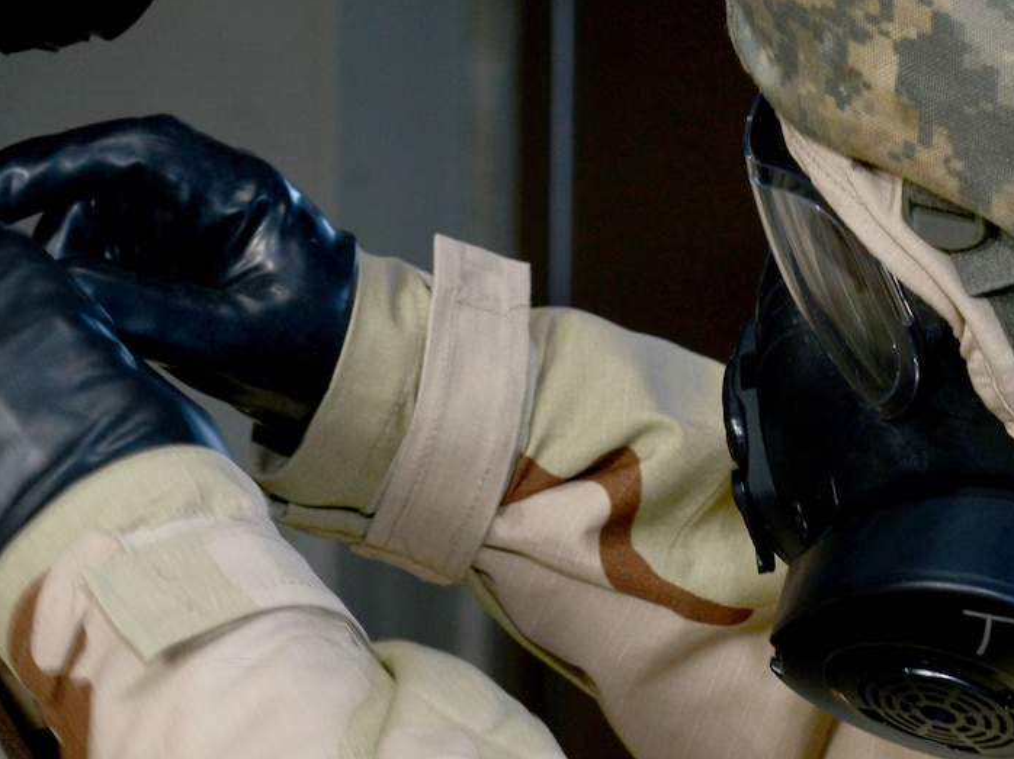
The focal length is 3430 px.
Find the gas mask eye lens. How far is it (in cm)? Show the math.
Location: (833, 273)
Edges: (748, 108), (905, 409)
Size in pixels = sqrt((905 - 748)**2 + (409 - 108)**2) = 339 px
Real size ~ 9.0 cm
Distance from the camera = focal length * real size / size in pixels = 3430 * 9.0 / 339 = 91.1 cm
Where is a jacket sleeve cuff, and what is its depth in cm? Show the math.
Location: (429, 415)
Edges: (374, 555), (481, 250)
Size in pixels = sqrt((481 - 374)**2 + (555 - 250)**2) = 323 px
Real size ~ 10.6 cm
Distance from the camera = focal length * real size / size in pixels = 3430 * 10.6 / 323 = 112.6 cm
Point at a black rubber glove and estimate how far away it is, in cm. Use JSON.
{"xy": [2, 407], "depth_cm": 87.5}
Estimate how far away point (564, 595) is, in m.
1.14
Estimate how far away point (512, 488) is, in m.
1.13
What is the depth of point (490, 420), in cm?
111.9
